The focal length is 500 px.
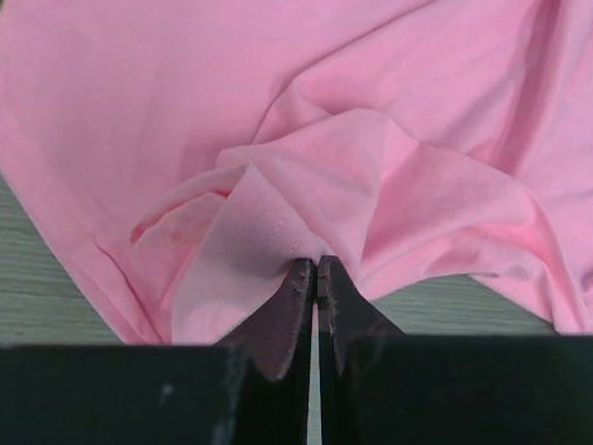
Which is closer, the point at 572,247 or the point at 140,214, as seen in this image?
the point at 140,214

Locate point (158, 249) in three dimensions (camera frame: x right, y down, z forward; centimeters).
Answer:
(-7.1, 1.4, 26.2)

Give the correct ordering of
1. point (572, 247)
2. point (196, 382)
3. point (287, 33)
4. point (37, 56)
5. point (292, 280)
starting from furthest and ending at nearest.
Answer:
point (572, 247) → point (287, 33) → point (37, 56) → point (292, 280) → point (196, 382)

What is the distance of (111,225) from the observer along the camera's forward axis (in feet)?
0.84

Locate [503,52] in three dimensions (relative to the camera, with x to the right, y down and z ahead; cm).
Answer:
(13.2, -10.8, 30.4)

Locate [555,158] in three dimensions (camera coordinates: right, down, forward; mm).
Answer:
(174, -43, 319)

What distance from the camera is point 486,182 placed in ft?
0.94

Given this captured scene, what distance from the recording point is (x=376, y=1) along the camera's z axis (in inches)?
11.09

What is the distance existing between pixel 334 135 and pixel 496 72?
121 millimetres

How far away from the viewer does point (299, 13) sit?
0.27 meters

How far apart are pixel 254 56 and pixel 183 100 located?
45 millimetres

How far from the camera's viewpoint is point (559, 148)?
31.9cm

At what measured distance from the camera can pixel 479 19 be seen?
0.30 meters

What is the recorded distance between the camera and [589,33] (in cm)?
31.9

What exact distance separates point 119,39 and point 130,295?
0.13 meters

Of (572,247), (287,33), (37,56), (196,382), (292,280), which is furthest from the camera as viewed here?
(572,247)

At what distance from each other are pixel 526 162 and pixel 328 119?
0.14 meters

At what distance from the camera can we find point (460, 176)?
0.29 meters

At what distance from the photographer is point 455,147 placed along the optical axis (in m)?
0.30

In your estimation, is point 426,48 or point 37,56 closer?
point 37,56

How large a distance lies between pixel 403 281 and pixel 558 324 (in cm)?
12.3

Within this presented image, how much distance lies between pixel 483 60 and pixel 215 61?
0.17 metres
